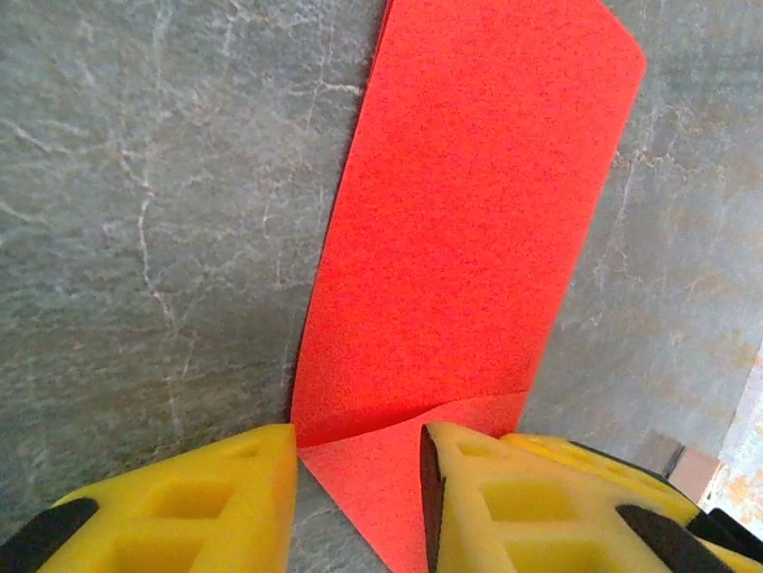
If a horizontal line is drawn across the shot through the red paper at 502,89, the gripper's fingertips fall below it.
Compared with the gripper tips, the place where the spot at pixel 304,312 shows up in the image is higher.
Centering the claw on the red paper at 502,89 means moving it 3.1 cm right and 5.7 cm up.
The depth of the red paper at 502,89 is 11.2 cm.
